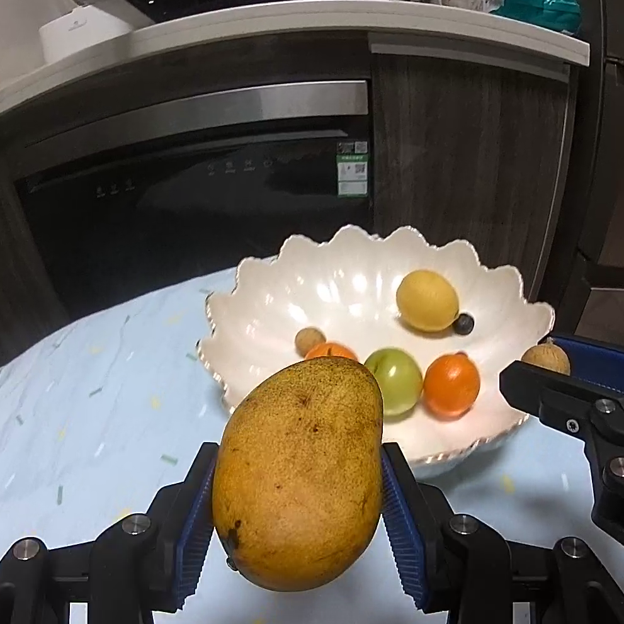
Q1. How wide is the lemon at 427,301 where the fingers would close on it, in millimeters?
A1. 58 mm or so.

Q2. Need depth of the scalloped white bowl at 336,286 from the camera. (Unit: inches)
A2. I'd say 15.3 in.

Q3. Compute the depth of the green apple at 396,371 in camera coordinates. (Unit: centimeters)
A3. Close to 26.2 cm.

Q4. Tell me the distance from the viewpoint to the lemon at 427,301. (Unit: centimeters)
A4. About 32.4 cm.

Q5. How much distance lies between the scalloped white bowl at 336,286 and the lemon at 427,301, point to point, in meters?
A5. Just about 0.101 m.

